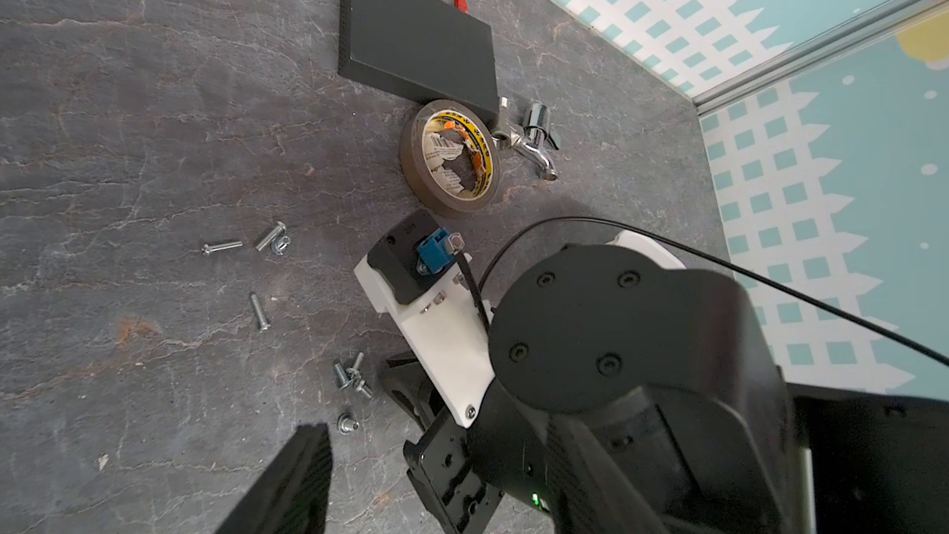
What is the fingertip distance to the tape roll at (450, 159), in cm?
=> about 30.6 cm
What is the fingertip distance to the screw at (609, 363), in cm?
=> about 5.2 cm
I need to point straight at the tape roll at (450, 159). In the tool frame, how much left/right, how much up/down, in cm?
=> right: 1.7 cm / down: 4.5 cm
